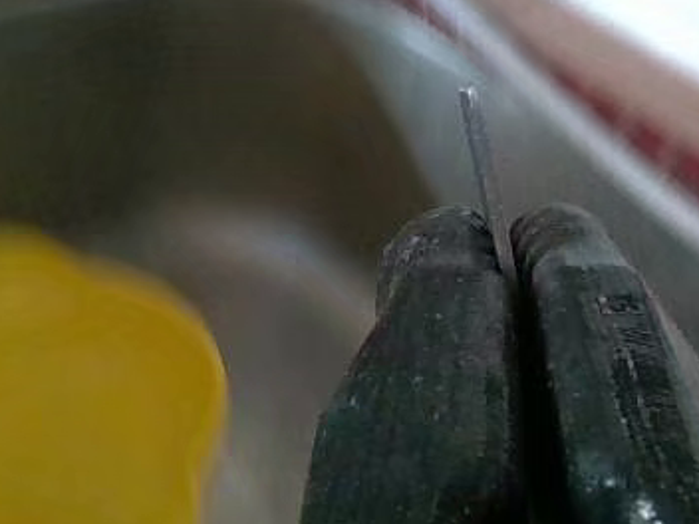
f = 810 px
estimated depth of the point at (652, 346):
6.2cm
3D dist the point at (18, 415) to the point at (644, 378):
23.1cm
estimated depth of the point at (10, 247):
29.3cm
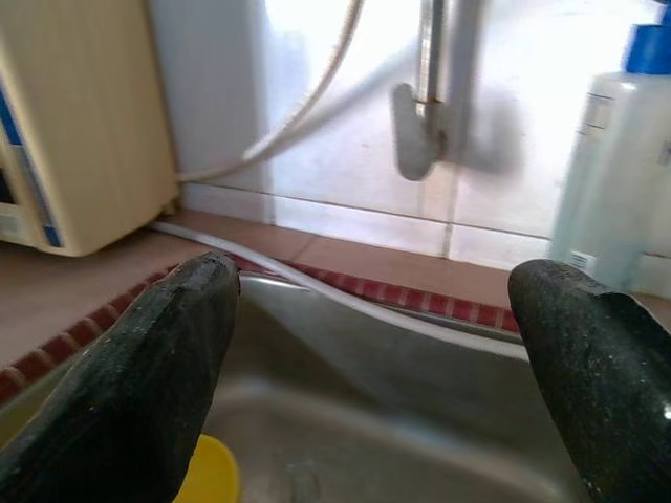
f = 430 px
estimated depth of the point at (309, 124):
39.7cm
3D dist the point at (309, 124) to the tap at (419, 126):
13.7cm
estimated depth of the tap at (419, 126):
29.4cm
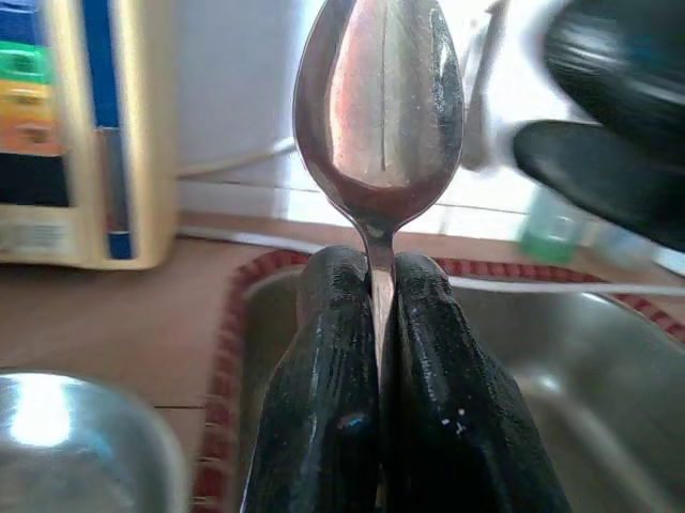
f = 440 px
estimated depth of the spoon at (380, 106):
10.3cm
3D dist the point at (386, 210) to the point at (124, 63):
21.4cm
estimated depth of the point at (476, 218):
51.9cm
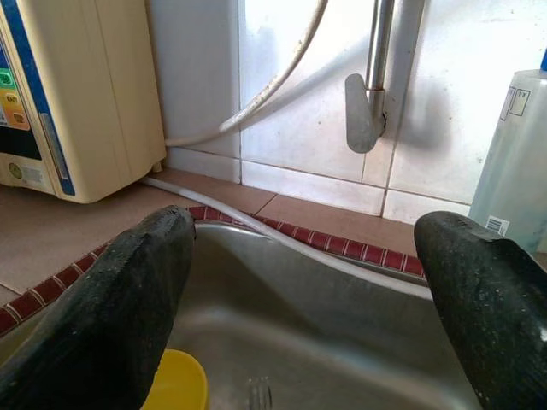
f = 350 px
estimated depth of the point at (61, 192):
36.5cm
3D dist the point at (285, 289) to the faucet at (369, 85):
23.1cm
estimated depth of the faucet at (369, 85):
31.1cm
